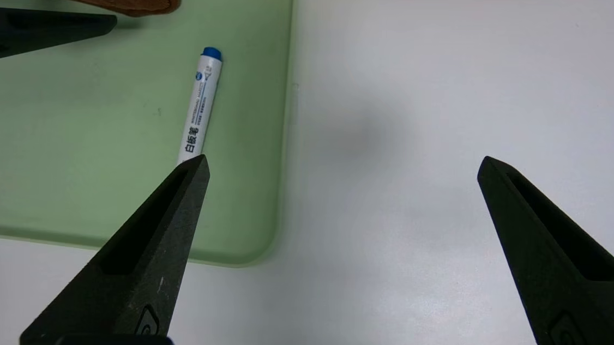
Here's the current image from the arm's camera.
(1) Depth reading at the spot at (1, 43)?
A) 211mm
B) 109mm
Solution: A
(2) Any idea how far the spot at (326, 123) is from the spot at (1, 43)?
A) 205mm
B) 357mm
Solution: A
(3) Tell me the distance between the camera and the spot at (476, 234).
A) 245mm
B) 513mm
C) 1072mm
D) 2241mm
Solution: A
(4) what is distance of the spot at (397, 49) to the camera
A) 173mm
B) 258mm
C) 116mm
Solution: B
